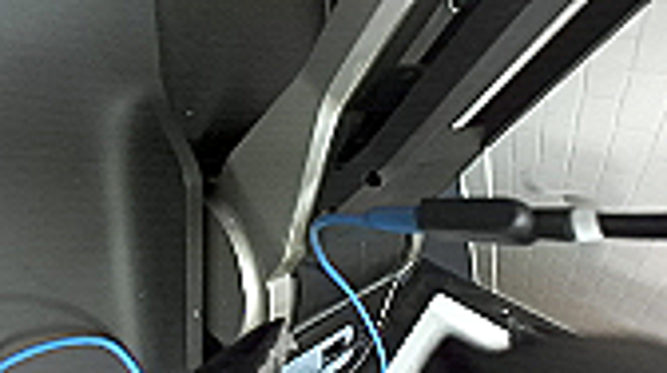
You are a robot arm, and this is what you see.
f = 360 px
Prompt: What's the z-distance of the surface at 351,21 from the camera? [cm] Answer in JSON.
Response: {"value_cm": 16}

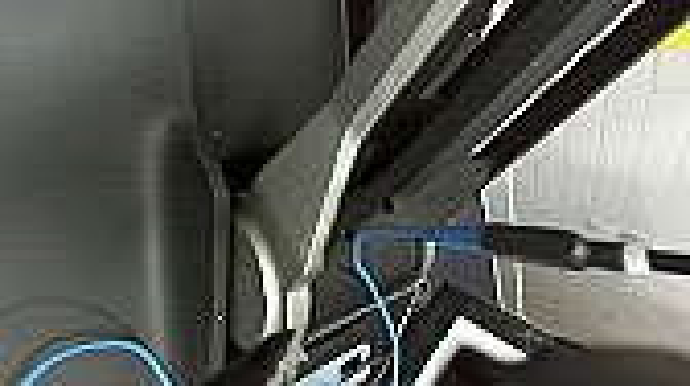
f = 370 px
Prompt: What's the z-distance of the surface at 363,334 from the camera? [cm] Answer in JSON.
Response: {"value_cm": 46}

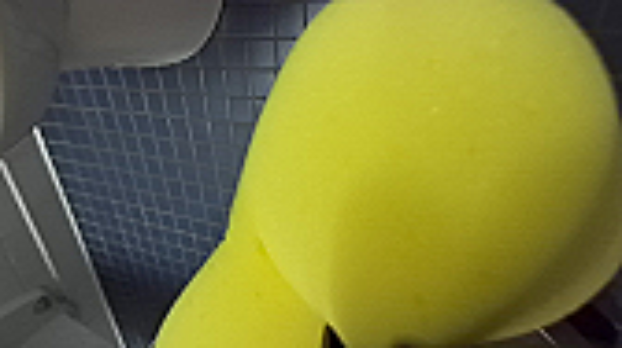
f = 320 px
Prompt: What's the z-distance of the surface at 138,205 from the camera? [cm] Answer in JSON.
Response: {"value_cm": 85}

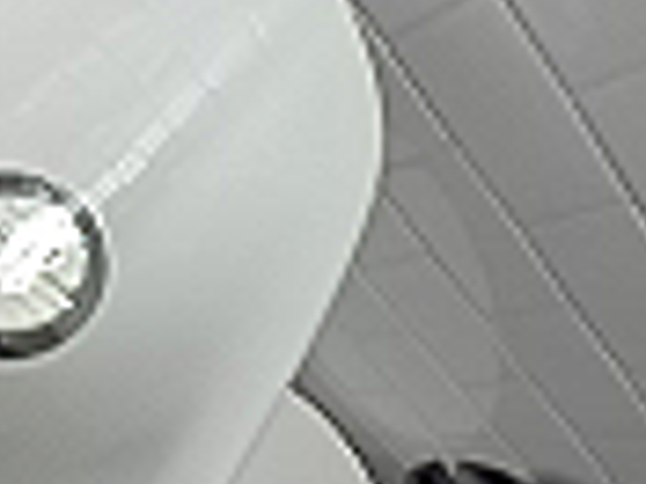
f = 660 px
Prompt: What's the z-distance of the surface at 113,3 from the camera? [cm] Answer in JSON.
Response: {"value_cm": 24}

